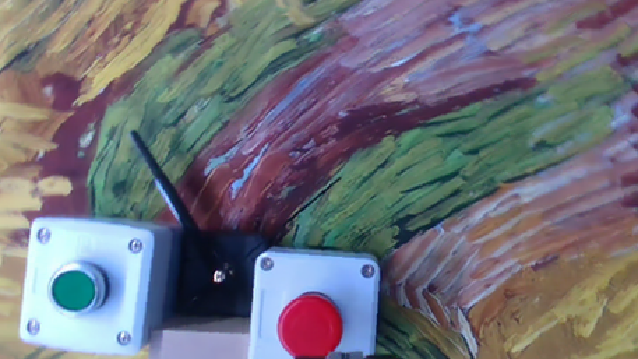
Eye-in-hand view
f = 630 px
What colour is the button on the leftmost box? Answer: Green
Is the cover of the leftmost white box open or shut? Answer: Shut
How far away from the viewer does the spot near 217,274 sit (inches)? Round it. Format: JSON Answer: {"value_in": 16}
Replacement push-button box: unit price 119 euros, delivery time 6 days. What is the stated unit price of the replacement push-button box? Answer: 119 euros
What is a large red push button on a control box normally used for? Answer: It is normally used to stop a machine or process.
